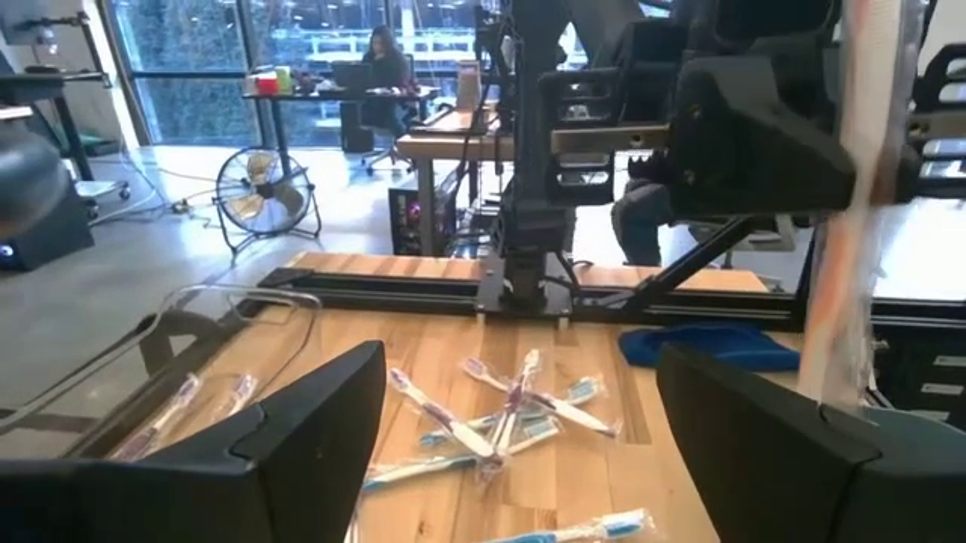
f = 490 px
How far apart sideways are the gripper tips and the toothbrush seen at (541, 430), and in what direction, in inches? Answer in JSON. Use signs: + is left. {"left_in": -1.6}
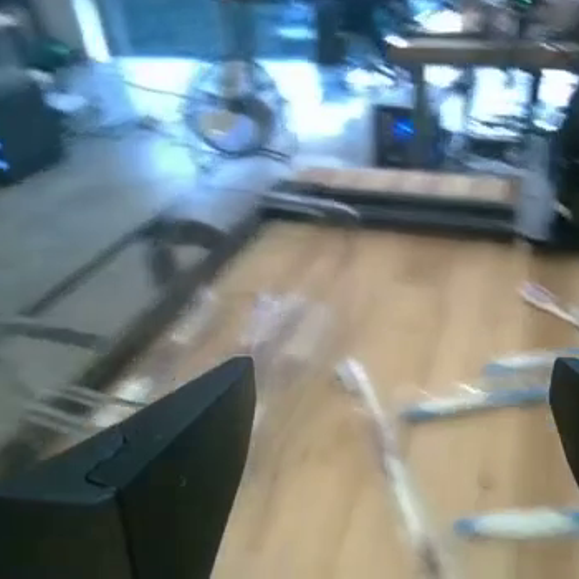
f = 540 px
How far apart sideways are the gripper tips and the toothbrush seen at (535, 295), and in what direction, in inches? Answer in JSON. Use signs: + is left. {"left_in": -6.1}
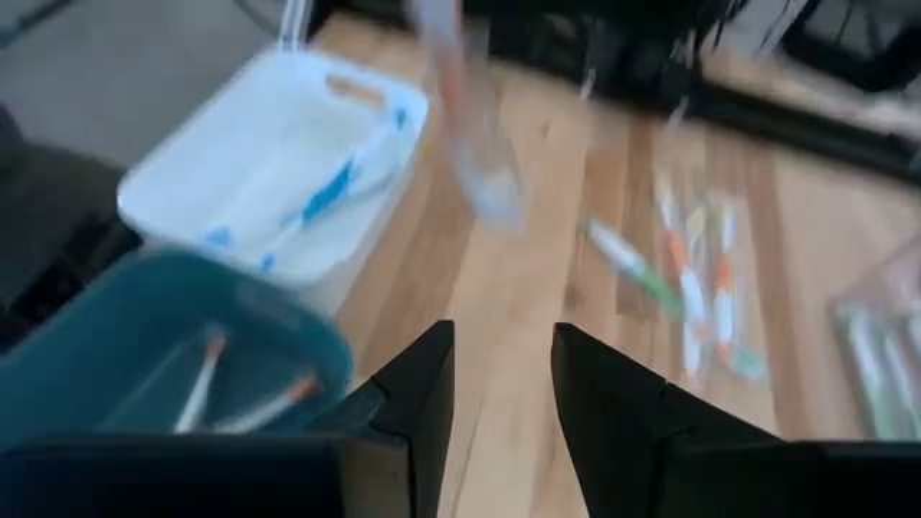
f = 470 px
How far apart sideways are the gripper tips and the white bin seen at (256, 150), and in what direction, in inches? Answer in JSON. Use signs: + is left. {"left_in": 7.1}
